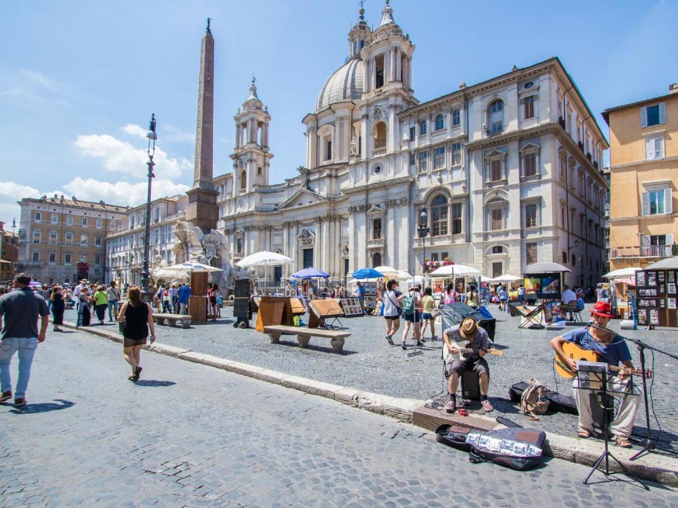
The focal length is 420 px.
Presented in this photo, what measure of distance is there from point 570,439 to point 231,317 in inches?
640

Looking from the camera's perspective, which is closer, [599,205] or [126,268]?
[599,205]

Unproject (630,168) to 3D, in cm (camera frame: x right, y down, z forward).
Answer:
(1990, -582, 2829)

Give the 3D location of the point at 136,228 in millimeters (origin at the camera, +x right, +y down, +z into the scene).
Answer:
(-34897, -4330, 72913)

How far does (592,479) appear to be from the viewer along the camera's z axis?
3.52 meters

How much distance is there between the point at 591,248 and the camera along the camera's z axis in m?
36.9

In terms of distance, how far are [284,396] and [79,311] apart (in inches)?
483

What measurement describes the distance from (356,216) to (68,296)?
2417 cm

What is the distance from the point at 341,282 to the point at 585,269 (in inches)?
842

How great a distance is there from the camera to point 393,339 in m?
11.6

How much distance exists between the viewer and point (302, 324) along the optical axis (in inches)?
597

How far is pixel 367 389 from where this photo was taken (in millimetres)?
6198

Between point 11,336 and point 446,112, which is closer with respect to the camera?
point 11,336

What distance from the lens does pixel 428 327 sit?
14.6 meters

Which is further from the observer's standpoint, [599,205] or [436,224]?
[599,205]

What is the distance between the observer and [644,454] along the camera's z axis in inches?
147

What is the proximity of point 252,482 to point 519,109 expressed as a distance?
32956 mm

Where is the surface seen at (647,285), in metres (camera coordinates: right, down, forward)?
(10.47, 1.07, 14.05)

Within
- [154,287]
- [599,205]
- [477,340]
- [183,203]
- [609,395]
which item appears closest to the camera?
[609,395]

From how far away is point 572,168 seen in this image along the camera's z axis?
33002 mm

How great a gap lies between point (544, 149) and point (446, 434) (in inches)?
1160

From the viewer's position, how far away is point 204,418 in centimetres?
497

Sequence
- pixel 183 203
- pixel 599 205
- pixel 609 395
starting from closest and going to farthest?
pixel 609 395 < pixel 599 205 < pixel 183 203
